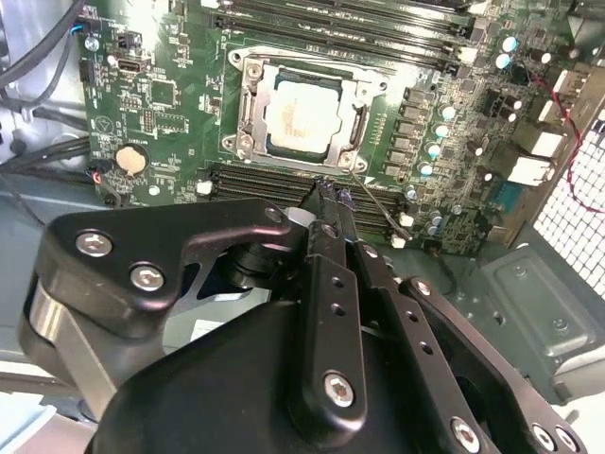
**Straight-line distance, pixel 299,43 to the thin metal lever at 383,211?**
approx 127 millimetres

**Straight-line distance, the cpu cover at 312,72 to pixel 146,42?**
approx 102 millimetres

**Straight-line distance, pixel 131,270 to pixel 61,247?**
approx 12 millimetres

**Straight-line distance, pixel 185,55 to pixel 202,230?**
approx 181 millimetres

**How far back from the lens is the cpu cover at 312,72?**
Around 230 millimetres.

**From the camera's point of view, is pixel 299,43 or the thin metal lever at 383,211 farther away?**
The farther one is the thin metal lever at 383,211.

